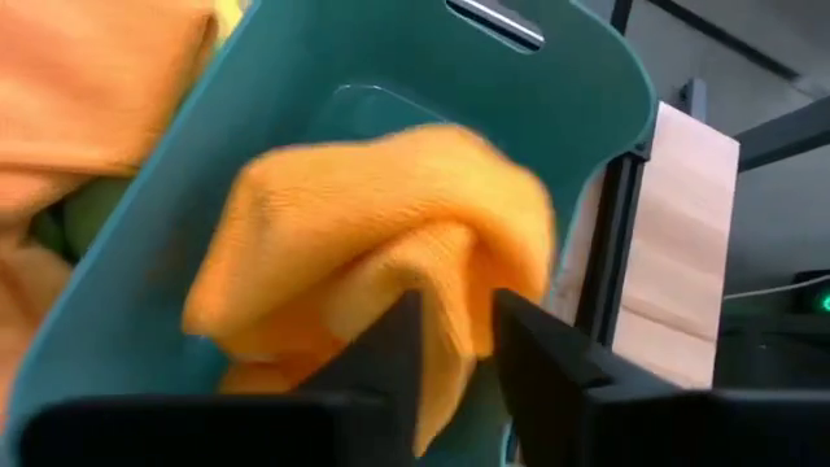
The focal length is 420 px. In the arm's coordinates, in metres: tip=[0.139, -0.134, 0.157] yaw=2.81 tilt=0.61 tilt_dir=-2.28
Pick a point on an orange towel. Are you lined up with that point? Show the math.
Orange towel: at (457, 265)
Where the gripper would land if lowered vertically: (453, 307)
Gap right in the picture ≈ 0.002 m
Gap up in the picture ≈ 0.011 m
Picture right, in the arm's axes = (cos(yaw), sin(yaw)) = (cos(2.81), sin(2.81)) = (-0.946, 0.326)
Picture up, in the arm's axes = (-sin(yaw), cos(yaw)) = (-0.326, -0.946)
Move = gap right * picture right + gap up * picture up = 0.002 * (-0.946, 0.326) + 0.011 * (-0.326, -0.946) = (-0.005, -0.010) m
New position = tip + move = (0.139, -0.134) + (-0.005, -0.010) = (0.134, -0.144) m
Distance to move = sqrt((-0.005)^2 + (-0.010)^2) = 0.011 m
Lined up (within 0.02 m)? 0.011 < 0.02, so yes
